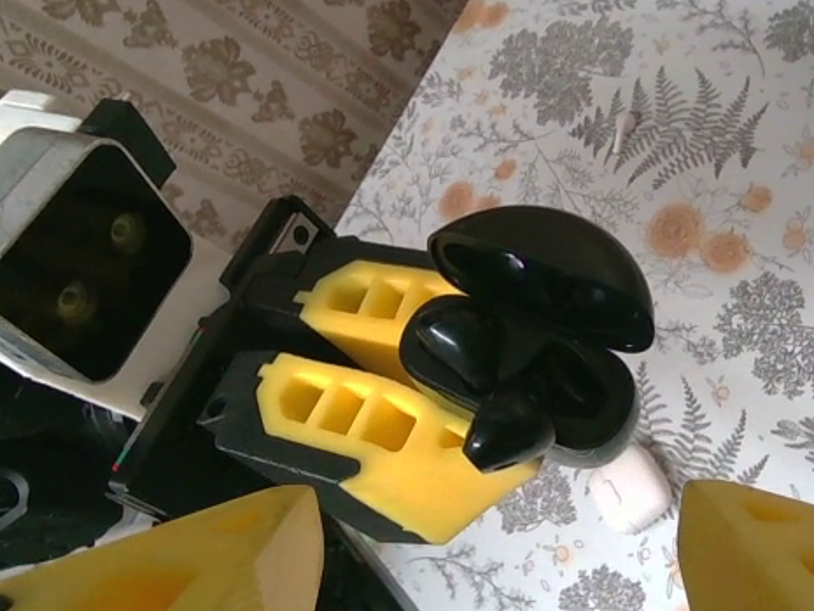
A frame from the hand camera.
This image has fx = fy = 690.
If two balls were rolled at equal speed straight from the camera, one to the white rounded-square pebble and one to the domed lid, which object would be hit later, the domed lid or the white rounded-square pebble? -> the white rounded-square pebble
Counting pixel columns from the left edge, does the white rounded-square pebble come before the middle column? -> no
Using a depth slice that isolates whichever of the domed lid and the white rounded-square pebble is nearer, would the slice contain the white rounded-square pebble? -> no
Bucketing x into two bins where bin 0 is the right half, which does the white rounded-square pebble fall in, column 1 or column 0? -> column 0
